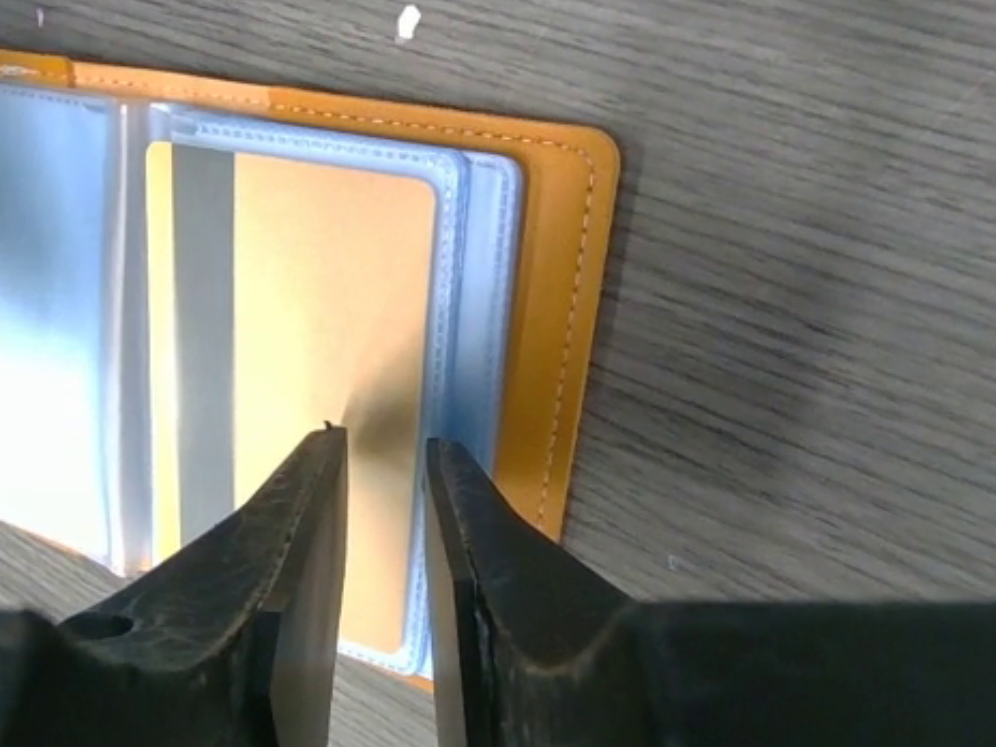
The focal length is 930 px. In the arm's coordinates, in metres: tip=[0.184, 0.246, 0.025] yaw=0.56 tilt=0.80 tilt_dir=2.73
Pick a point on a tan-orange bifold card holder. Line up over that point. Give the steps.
Tan-orange bifold card holder: at (318, 329)
Spot straight below the gripper: (392, 448)
Offset right in the picture ≈ -0.014 m
Offset up in the picture ≈ 0.019 m
Picture right, in the arm's axes = (cos(yaw), sin(yaw)) = (cos(0.56), sin(0.56)) = (0.847, 0.531)
Picture up, in the arm's axes = (-sin(yaw), cos(yaw)) = (-0.531, 0.847)
Move = offset right × picture right + offset up × picture up = -0.014 × (0.847, 0.531) + 0.019 × (-0.531, 0.847) = (-0.022, 0.009) m
New position = tip + move = (0.184, 0.246) + (-0.022, 0.009) = (0.162, 0.255) m
Distance to move = √((-0.022)² + 0.009²) = 0.024 m
Lined up before the move (within 0.02 m)? 0.024 ≥ 0.02, so no
